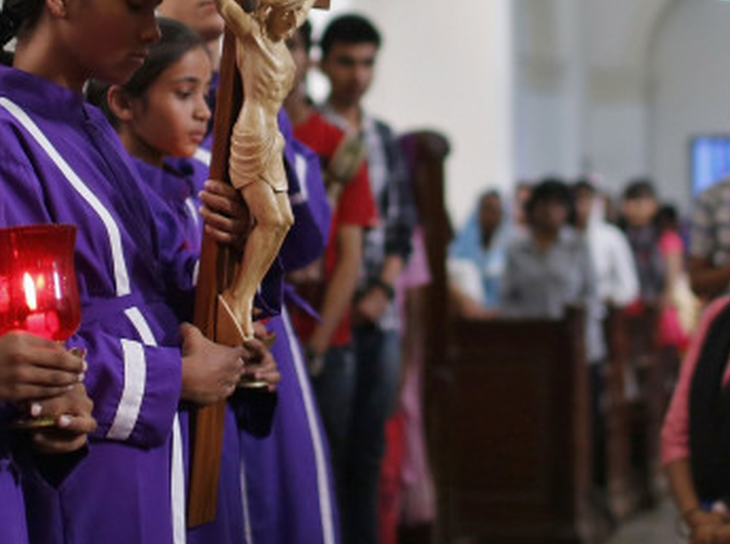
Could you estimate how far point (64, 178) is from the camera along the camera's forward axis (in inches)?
104

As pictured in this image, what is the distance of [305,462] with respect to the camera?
354 cm

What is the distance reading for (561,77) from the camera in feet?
66.5

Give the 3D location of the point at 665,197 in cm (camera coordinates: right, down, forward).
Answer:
(377, -93, 2226)

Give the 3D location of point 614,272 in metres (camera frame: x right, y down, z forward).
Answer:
(1.75, 0.00, 12.42)

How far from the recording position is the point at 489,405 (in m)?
8.80

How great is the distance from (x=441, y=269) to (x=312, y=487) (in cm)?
418

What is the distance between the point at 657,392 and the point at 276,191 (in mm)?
9560

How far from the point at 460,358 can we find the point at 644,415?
3108 mm

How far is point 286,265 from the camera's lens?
330cm

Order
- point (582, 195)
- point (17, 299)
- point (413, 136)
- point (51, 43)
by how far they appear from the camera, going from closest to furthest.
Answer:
1. point (17, 299)
2. point (51, 43)
3. point (413, 136)
4. point (582, 195)

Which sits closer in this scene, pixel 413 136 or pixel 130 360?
pixel 130 360

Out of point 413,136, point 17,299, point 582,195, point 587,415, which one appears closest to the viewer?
point 17,299

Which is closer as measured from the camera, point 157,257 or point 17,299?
point 17,299

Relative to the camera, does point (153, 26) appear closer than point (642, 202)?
Yes

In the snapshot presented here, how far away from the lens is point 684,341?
13.1 meters

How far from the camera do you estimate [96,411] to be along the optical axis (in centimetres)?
248

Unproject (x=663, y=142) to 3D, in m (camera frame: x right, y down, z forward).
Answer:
(3.75, -1.62, 22.25)

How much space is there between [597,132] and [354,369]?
53.3 ft

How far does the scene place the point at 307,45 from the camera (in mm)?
5682

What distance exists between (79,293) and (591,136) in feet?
64.4

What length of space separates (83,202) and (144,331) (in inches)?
8.4

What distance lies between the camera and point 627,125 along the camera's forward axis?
21852 mm
